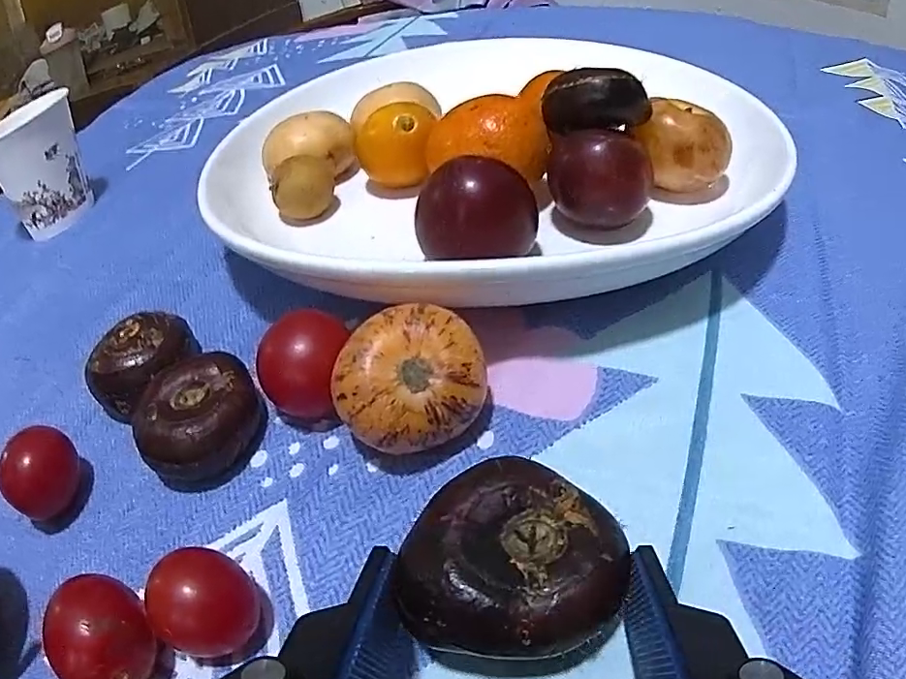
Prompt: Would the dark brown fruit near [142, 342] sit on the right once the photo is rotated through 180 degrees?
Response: Yes

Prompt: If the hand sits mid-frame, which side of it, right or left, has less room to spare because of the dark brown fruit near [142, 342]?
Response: Left

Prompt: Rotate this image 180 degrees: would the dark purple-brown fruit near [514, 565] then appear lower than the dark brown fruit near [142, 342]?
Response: No

